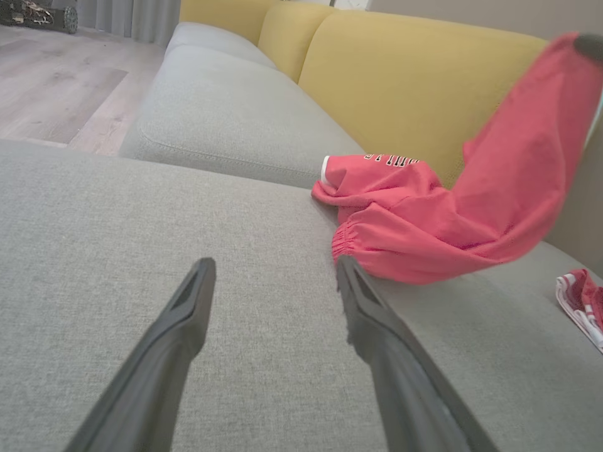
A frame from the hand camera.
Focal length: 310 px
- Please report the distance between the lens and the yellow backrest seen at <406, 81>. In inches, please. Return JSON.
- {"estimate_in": 30.9}
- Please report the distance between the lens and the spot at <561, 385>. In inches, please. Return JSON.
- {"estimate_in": 10.4}
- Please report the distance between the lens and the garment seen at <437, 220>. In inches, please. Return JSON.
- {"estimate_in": 10.0}
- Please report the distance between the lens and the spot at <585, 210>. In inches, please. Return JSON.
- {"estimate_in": 27.2}
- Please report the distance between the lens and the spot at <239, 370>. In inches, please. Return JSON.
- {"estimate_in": 6.9}
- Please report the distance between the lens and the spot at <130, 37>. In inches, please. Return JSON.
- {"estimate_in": 115.1}
